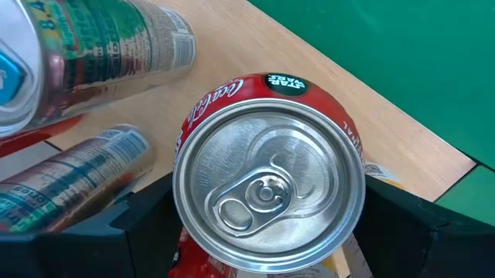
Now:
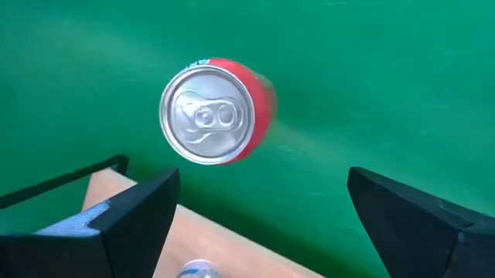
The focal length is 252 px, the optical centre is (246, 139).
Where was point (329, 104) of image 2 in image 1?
out of view
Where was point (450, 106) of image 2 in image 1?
out of view
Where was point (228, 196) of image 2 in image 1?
out of view
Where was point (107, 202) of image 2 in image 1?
on the gripper
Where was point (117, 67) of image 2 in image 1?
out of view
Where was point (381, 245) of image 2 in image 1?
on the gripper
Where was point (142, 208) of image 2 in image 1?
on the gripper
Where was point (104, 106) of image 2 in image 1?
out of view
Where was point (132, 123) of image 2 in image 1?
out of view
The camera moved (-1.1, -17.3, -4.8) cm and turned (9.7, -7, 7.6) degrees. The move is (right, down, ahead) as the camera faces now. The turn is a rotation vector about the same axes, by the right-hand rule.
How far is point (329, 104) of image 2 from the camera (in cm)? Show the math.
In image 1: out of view, so can't triangulate
Depth ≈ 24.7 cm
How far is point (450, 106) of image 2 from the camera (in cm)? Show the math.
In image 1: out of view, so can't triangulate
Depth ≈ 22.4 cm
